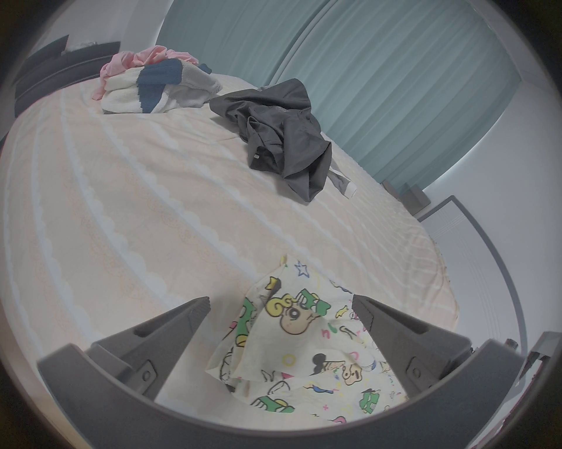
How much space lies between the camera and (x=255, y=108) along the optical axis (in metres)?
0.263

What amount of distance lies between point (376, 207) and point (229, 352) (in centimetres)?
72.1

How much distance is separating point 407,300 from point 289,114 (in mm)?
558

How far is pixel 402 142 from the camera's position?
1.004m

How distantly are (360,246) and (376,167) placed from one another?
130.5 cm

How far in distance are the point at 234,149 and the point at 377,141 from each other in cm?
135.8

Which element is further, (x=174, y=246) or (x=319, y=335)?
(x=174, y=246)

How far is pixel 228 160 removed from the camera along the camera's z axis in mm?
256

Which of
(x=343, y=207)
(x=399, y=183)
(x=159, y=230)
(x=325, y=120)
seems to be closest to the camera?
(x=159, y=230)

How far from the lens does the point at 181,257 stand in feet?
0.448

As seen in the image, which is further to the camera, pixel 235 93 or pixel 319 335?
pixel 235 93

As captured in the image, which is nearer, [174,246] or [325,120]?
[174,246]

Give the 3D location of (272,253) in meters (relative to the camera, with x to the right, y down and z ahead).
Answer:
(-0.011, 0.037, 0.198)

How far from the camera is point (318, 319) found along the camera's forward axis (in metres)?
0.122

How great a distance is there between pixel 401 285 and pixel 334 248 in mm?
295

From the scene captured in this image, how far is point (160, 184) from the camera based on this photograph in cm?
16.3

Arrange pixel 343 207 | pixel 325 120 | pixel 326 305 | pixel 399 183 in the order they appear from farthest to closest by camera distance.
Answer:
pixel 399 183 → pixel 325 120 → pixel 343 207 → pixel 326 305

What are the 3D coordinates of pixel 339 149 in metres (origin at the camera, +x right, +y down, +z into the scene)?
(0.395, -0.499, 0.911)

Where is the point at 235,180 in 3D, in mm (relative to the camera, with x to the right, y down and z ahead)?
(-73, -73, 238)

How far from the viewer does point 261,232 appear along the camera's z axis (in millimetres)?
208

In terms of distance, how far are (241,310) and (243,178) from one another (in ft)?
0.662

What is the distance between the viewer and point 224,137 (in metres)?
0.295

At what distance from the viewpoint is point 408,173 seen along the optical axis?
3.962 feet
